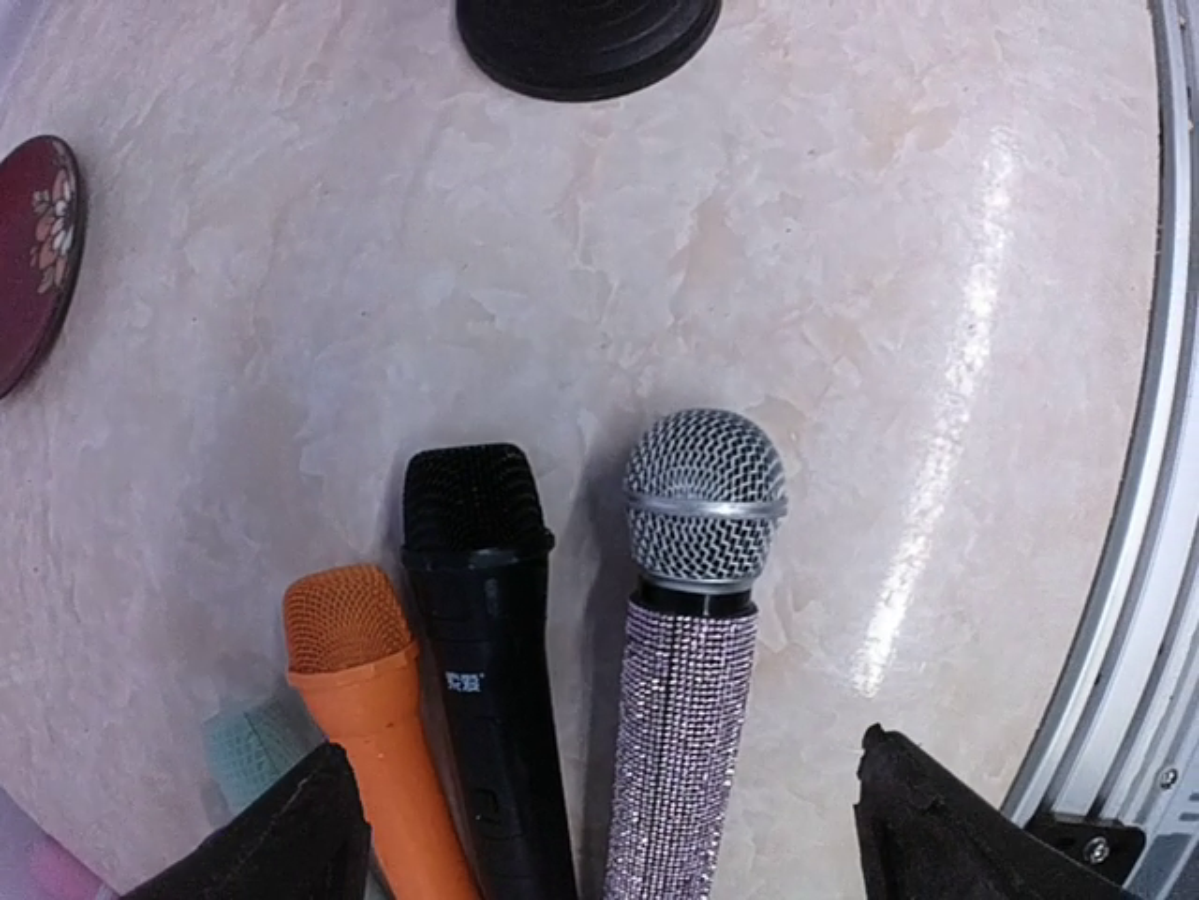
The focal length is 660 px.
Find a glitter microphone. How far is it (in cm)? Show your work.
Location: (705, 492)
Endpoints: (624, 652), (752, 659)
Apparent span = √((752 − 624)² + (659 − 652)²) = 128 px
Real span ≈ 3.8 cm
Depth = focal length × real span ÷ apparent span = 660 × 3.8 ÷ 128 = 19.6 cm
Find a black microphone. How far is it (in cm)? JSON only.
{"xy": [476, 539], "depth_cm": 18.9}
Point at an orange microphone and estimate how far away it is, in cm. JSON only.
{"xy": [351, 651], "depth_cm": 19.8}
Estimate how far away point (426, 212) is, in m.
0.240
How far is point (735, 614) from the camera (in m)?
0.183
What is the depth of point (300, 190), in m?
0.249
